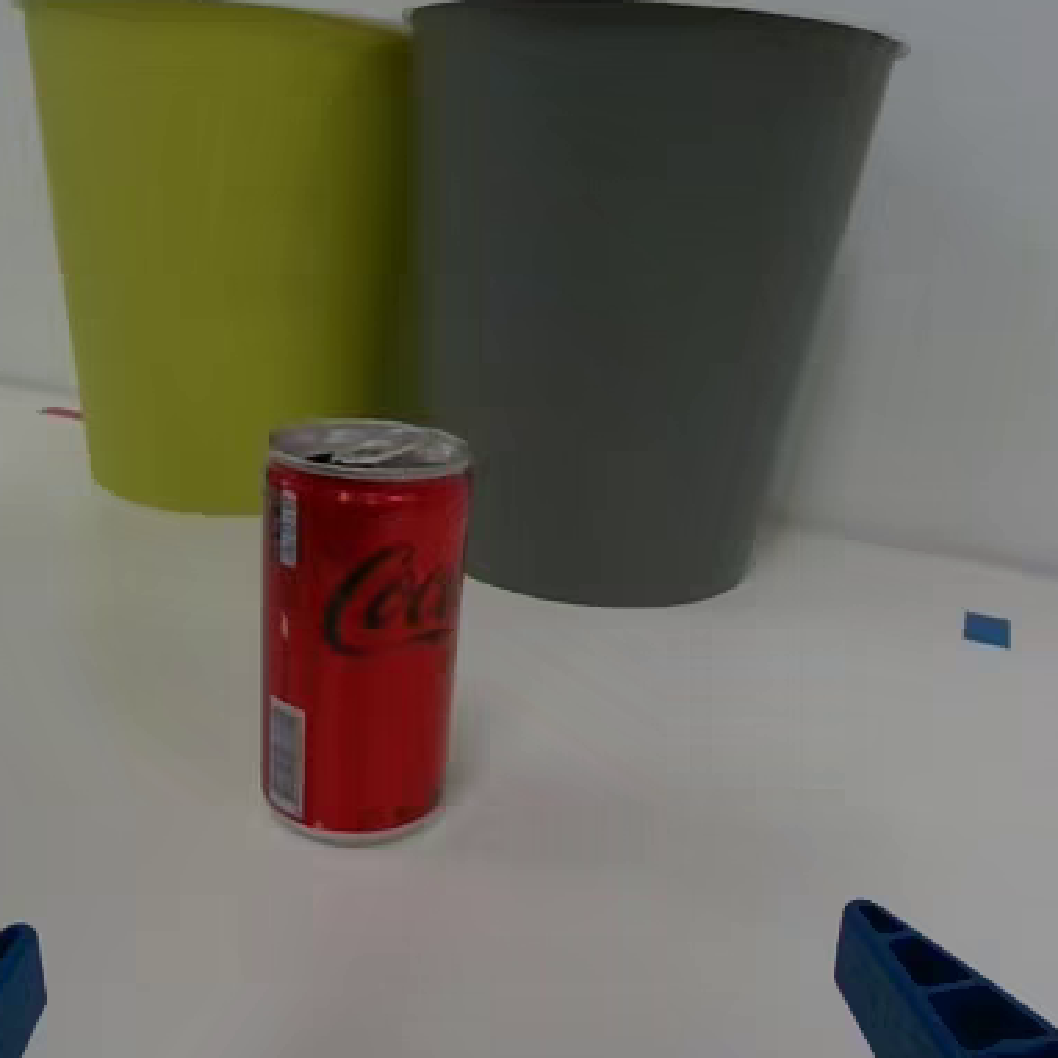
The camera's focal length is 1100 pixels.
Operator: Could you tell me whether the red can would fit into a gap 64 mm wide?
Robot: Yes
